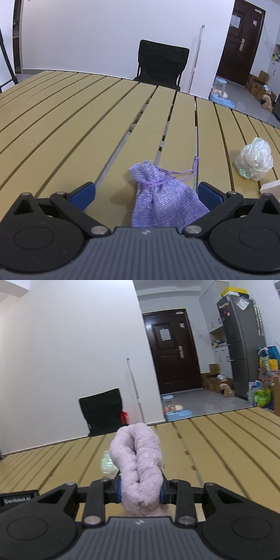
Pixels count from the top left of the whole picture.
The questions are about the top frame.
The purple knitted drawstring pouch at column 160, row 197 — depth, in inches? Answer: Maybe 5.9 in.
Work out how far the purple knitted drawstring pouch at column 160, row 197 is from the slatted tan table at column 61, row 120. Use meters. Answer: Around 0.233 m.
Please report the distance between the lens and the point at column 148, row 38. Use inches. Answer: Close to 54.2 in.
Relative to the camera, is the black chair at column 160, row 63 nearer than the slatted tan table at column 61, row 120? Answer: No
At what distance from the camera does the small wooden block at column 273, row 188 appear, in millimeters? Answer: Close to 167 mm.
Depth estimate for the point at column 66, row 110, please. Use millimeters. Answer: Its depth is about 311 mm.
